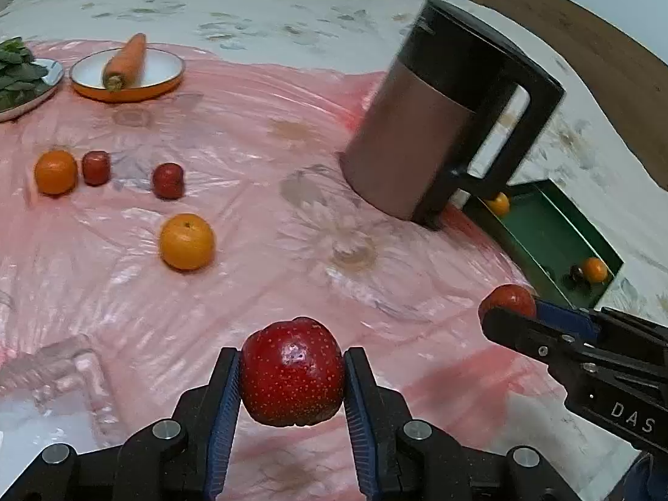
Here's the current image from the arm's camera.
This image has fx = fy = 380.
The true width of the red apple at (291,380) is 3 cm.
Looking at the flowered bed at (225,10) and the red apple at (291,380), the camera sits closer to the red apple.
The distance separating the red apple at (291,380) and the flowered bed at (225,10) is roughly 97 cm.
